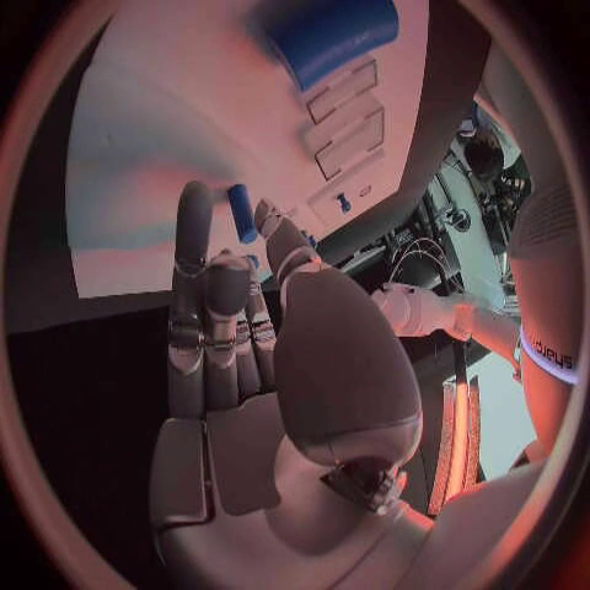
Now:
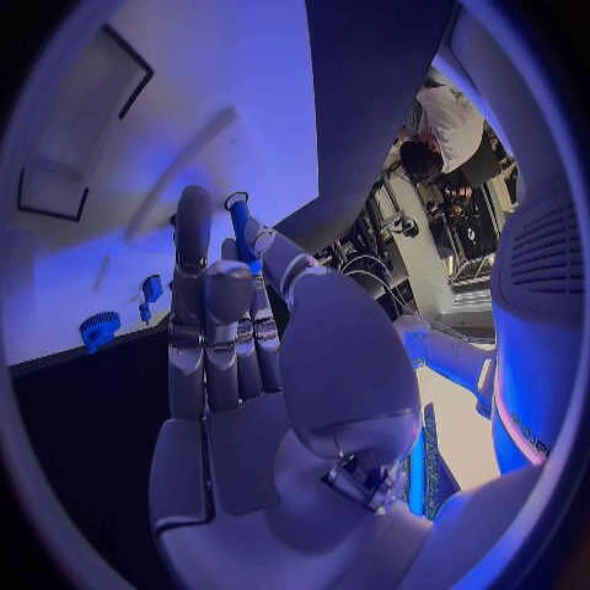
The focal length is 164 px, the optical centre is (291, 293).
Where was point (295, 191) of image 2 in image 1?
[387, 187]
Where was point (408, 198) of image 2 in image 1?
[460, 188]
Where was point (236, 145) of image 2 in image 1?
[376, 164]
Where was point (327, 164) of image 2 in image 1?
[406, 172]
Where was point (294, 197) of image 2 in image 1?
[385, 191]
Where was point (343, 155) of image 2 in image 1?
[415, 166]
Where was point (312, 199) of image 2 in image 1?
[393, 193]
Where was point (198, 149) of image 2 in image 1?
[364, 164]
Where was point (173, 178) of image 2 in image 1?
[350, 175]
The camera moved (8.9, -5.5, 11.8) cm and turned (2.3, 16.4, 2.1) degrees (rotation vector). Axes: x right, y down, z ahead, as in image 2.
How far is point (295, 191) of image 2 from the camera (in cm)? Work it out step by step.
In image 1: (387, 187)
Lens distortion: too large to triangulate
Estimated depth ≈ 17.7 cm
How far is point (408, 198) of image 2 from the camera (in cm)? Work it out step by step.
In image 1: (460, 188)
Lens distortion: too large to triangulate
Estimated depth ≈ 208.0 cm
